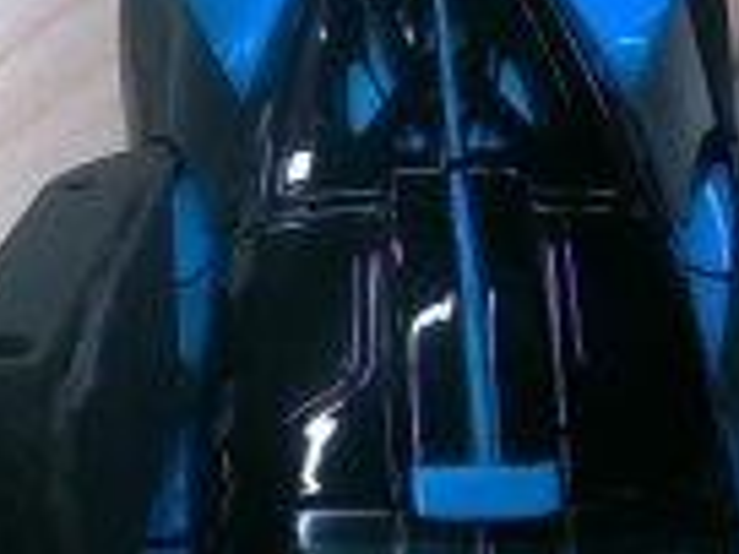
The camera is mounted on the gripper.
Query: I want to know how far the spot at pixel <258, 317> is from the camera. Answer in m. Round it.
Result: Around 0.09 m.
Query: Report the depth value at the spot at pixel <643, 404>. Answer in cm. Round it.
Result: Depth: 9 cm.
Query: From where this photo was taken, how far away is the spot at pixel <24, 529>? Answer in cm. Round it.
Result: The camera is 7 cm from the spot at pixel <24, 529>.
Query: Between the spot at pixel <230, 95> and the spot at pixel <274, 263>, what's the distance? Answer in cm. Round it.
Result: Close to 2 cm.
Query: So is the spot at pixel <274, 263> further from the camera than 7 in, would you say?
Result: No.
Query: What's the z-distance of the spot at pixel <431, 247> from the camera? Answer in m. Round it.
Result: Roughly 0.09 m.
